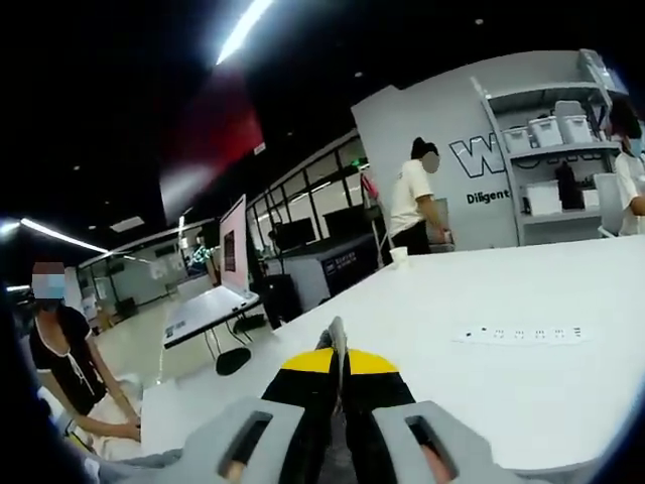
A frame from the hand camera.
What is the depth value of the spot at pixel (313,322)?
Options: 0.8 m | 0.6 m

0.6 m

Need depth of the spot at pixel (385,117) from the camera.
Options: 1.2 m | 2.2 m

2.2 m

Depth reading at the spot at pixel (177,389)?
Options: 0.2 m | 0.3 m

0.3 m

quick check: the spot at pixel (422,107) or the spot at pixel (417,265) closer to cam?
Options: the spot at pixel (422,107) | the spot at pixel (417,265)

the spot at pixel (417,265)

